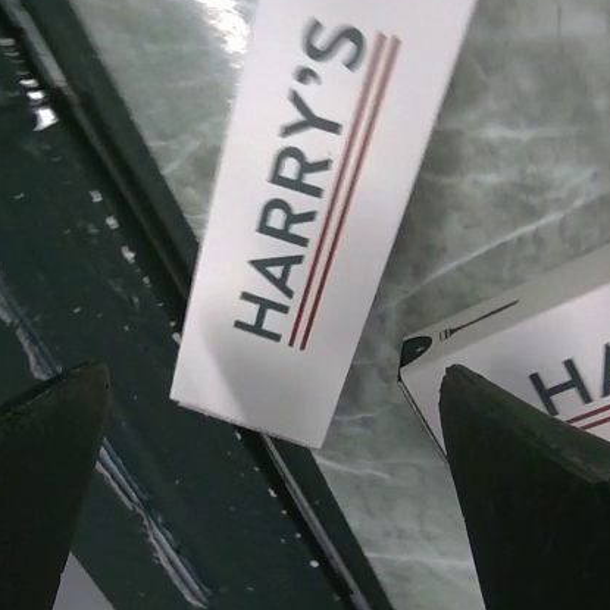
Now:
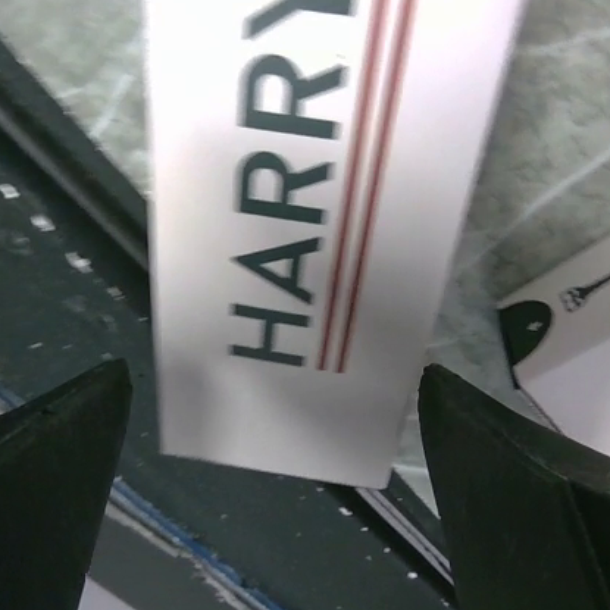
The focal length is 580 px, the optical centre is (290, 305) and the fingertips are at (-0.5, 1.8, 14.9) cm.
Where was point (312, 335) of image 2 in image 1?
[288, 320]
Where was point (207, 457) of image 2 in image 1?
[200, 405]
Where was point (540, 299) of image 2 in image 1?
[428, 335]
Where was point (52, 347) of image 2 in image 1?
[87, 313]
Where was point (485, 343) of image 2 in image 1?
[393, 367]
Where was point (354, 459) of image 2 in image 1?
[303, 422]
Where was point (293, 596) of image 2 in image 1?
[214, 570]
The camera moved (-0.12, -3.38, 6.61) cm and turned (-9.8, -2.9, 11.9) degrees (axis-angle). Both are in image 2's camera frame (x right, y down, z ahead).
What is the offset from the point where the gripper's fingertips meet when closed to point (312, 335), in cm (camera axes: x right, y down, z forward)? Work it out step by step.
Same point in image 1: (288, 320)
Lens distortion: small
Without the rotation = (288, 320) rotated by (9.8, 2.9, -11.9) degrees = (310, 218)
Shift in y = 218 − 335 = -117 px
Pixels from centre = 218 − 305 = -87 px
Depth = (focal length × move down − pixels from centre × move ahead) / shift = (580 × (-3.38) − (-87) × 6.61) / (-117) = (-1960.4 − (-575.07)) / (-117) = -1385.33 / (-117) = 11.8 cm
Right of the camera = (x − centre x) × depth / focal length = (312 − 290) × 11.8 / 580 = 0.4 cm
Down from the camera = (y − centre y) × depth / focal length = (335 − 305) × 11.8 / 580 = 0.6 cm
From the fingertips = (right, down, depth) − fingertips = (0.4, 0.6, 11.8) − (-0.5, 1.8, 14.9) = (0.9, -1.2, -3.1) cm
If I closed now, would that point be between the fingertips? no
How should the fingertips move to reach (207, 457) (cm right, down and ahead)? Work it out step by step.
Same point in image 1: (200, 405)
Lens distortion: small
Without the rotation = (200, 405) rotated by (9.8, 2.9, -11.9) degrees = (243, 318)
Shift in y = 318 − 457 = -139 px
Pixels from centre = 318 − 305 = 13 px
Depth = (focal length × move down − pixels from centre × move ahead) / shift = (580 × (-3.38) − 13 × 6.61) / (-139) = (-1960.4 − 85.93) / (-139) = -2046.33 / (-139) = 14.7 cm
Right of the camera = (x − centre x) × depth / focal length = (207 − 290) × 14.7 / 580 = -2.1 cm
Down from the camera = (y − centre y) × depth / focal length = (457 − 305) × 14.7 / 580 = 3.9 cm
From the fingertips = (right, down, depth) − fingertips = (-2.1, 3.9, 14.7) − (-0.5, 1.8, 14.9) = (-1.6, 2.1, -0.2) cm
If I closed now, would that point be between the fingertips? maybe
